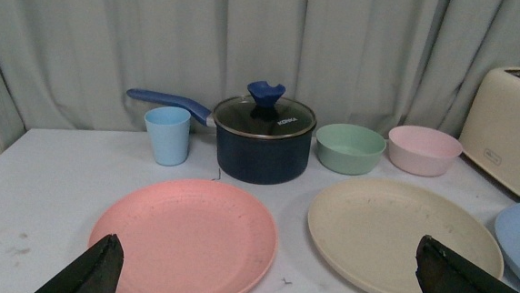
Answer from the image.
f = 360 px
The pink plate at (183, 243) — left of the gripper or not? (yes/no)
yes
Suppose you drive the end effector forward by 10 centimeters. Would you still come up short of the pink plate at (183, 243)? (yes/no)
yes
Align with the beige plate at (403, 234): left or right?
Right, judging by the image.
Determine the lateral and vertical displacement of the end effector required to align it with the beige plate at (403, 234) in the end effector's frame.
Go 22.1 centimeters to the right and 25.1 centimeters down.
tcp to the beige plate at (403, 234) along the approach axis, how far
Approximately 28.6 centimeters.
